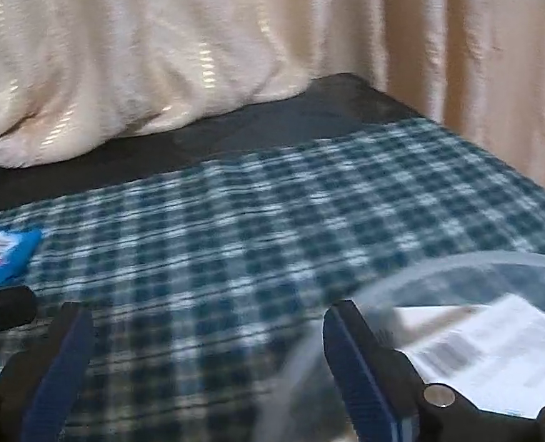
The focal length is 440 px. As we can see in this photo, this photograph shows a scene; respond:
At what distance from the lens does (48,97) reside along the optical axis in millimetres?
468

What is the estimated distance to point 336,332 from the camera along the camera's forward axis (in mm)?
109

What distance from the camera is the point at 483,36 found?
561 mm

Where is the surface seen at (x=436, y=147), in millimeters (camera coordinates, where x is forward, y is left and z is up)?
(399, -159, 67)

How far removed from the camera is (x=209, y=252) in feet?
1.012

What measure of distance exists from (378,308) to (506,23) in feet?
2.256

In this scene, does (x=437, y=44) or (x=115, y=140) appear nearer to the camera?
(x=115, y=140)

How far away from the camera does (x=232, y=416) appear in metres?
0.201

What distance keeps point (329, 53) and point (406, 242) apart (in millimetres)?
377

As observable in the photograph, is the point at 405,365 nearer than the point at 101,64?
Yes

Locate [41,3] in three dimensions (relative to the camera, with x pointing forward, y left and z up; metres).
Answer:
(0.419, 0.265, 0.256)

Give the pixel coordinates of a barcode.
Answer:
(453, 353)

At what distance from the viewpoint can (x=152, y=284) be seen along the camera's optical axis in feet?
0.936

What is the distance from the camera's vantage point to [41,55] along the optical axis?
0.437 m

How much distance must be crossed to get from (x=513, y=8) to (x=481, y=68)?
0.187m

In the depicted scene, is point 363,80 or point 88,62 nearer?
point 88,62

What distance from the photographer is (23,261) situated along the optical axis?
300mm

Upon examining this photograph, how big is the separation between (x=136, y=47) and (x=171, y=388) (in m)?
0.339
